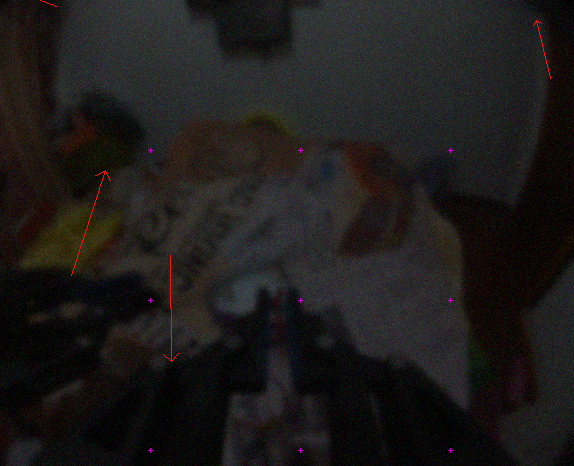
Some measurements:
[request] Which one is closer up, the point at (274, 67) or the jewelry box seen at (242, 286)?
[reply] The jewelry box seen at (242, 286).
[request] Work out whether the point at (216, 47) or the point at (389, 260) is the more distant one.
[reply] The point at (216, 47).
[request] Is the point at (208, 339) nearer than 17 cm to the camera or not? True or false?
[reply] False.
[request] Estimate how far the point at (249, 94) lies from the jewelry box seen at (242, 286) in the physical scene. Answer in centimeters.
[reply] 131 cm.
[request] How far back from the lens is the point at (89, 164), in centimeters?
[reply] 110 cm.
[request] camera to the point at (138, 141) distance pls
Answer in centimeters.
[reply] 145 cm.
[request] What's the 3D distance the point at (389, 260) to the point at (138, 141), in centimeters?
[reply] 186 cm.
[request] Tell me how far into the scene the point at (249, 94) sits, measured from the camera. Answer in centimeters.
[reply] 122 cm.
